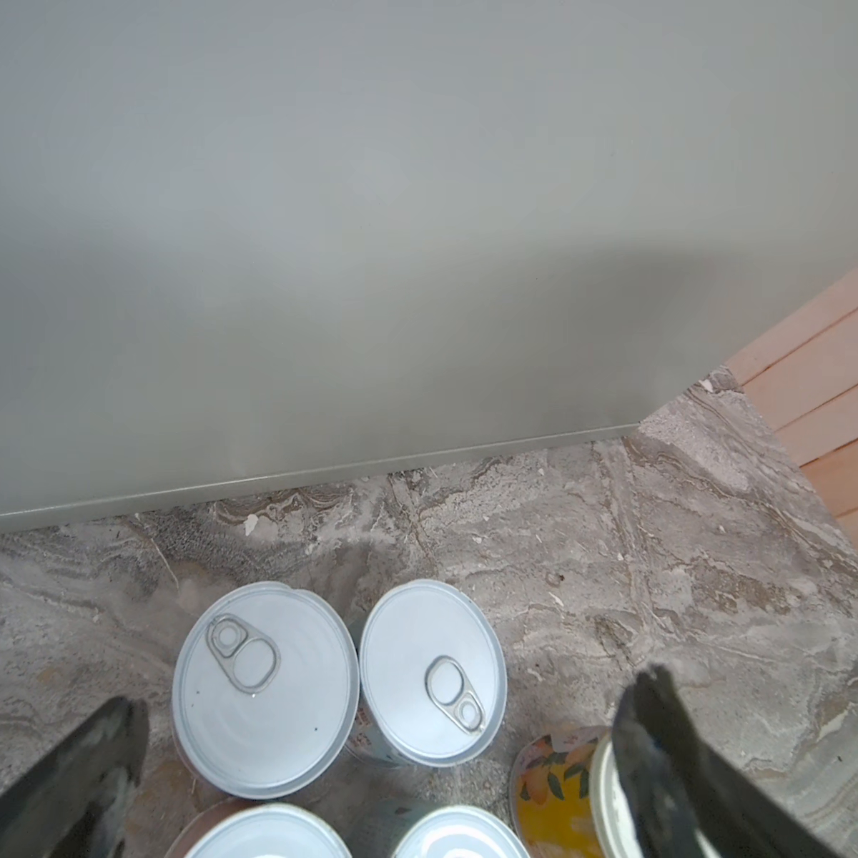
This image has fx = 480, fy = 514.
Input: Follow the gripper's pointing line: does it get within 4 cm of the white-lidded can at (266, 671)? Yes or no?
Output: No.
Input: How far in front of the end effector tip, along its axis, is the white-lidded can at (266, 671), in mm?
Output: About 77 mm.
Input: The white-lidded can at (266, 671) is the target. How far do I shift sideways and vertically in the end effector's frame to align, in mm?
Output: Left: 42 mm; down: 80 mm.
